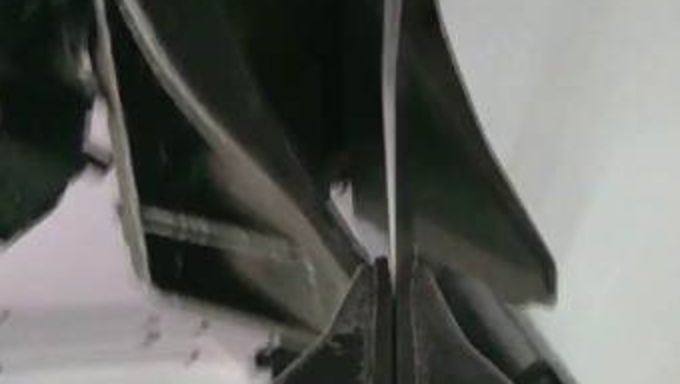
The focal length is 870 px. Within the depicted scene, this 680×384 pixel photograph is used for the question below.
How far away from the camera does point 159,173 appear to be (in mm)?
217

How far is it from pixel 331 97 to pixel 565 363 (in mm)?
332

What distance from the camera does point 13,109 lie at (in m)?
0.30

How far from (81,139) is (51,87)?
0.076ft

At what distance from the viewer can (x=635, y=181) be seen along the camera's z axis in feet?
1.50

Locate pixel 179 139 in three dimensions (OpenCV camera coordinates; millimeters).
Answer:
(-39, -13, 216)

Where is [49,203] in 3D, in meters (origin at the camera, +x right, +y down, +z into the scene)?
(-0.108, 0.004, 0.332)

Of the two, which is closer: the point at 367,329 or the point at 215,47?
the point at 367,329

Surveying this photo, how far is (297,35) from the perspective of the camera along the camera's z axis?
215 millimetres

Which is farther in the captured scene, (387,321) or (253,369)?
(253,369)

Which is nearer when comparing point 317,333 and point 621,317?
point 317,333

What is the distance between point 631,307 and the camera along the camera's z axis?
0.45m

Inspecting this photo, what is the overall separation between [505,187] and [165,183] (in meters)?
0.08

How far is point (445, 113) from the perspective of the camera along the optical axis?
214 mm

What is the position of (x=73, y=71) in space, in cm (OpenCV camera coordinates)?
(-8.8, -4.0, 29.3)

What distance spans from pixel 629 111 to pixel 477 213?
11.61 inches

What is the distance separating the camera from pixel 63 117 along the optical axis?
0.32 m

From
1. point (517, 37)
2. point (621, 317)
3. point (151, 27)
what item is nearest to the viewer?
point (151, 27)

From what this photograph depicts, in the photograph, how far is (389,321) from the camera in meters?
0.11

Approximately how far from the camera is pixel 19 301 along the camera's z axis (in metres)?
0.83

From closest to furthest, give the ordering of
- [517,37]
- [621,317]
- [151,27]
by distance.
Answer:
1. [151,27]
2. [621,317]
3. [517,37]

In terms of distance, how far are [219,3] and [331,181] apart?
0.160 ft
